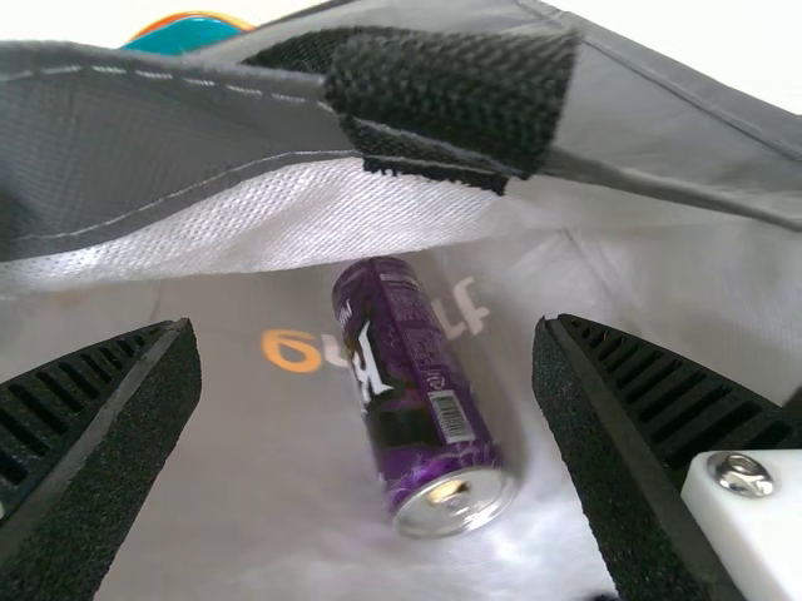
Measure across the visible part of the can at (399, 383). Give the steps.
Real size ≈ 15.8 cm
Edge pixels: (346, 269), (467, 530)
Size in pixels = √((467 - 346)² + (530 - 269)²) = 288 px
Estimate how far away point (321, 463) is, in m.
0.234
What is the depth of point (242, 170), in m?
0.083
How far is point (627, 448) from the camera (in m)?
0.072
